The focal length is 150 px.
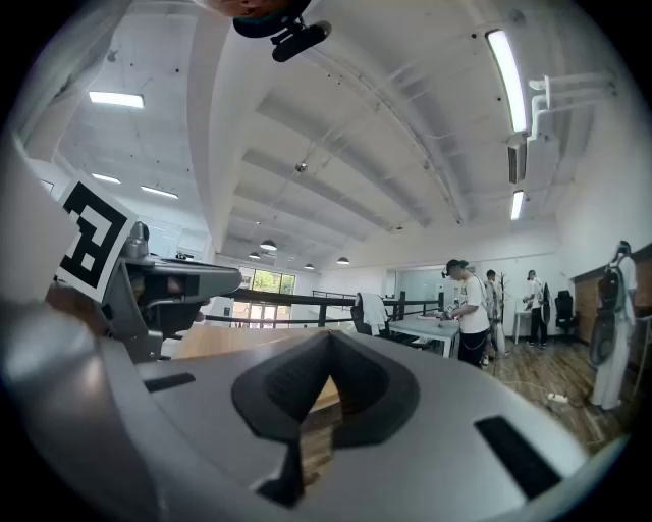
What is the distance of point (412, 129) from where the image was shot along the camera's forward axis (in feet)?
5.564

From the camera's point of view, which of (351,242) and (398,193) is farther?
(351,242)

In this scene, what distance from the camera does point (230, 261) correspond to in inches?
233.15

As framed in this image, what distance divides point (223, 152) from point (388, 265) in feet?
18.538

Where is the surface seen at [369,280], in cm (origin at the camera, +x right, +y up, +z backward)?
(160.3, -93.1, -594.8)

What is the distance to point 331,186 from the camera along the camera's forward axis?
3.907m

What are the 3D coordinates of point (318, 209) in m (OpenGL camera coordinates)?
(-0.360, 1.647, -5.143)

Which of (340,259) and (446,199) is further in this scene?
(340,259)

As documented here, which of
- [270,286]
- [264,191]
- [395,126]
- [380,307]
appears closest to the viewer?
[380,307]

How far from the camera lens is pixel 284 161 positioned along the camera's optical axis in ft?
10.255

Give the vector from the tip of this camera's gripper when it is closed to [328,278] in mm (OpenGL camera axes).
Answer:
(-7, -942, -6971)

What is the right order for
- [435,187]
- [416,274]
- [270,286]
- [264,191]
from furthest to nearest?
[270,286]
[416,274]
[264,191]
[435,187]

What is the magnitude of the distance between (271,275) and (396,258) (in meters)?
5.164

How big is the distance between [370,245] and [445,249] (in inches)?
115.23

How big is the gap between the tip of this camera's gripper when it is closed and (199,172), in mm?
2199

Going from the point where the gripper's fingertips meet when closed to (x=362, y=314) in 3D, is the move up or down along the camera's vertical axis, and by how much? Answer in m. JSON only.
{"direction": "down", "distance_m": 0.510}

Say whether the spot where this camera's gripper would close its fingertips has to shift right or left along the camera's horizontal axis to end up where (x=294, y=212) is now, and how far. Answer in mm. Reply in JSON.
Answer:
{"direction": "left", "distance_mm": 1168}

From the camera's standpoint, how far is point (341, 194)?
13.918ft

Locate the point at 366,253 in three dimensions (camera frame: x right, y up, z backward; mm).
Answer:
(1584, 173, -6403)

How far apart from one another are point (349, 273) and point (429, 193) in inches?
170.61

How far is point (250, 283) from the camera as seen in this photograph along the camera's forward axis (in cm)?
606.3

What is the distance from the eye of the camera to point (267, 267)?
6424 mm

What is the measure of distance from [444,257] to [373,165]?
3.564 metres

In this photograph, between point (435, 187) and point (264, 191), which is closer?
point (435, 187)

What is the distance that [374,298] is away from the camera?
1.586 meters

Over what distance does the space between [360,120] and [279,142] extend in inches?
63.82

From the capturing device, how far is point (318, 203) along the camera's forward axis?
15.593 ft
